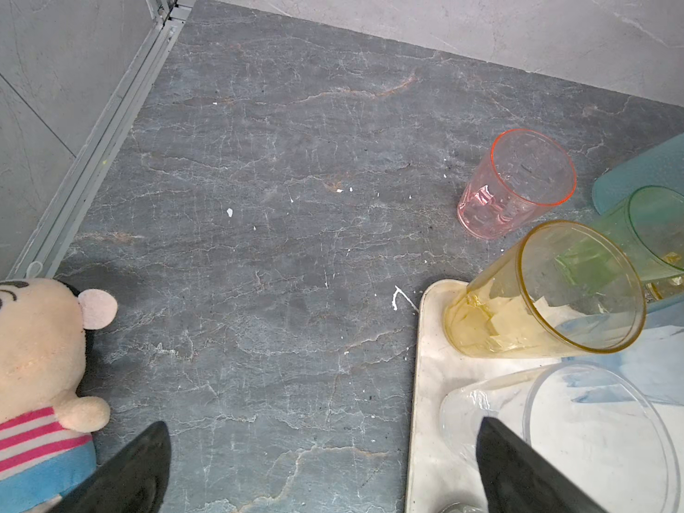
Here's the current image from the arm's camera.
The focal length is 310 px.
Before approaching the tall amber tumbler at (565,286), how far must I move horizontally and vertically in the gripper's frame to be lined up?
right: 18.4 centimetres, down: 3.3 centimetres

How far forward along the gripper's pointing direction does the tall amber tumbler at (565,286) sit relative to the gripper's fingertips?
14.4 centimetres

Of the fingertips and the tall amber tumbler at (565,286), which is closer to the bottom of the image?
the fingertips

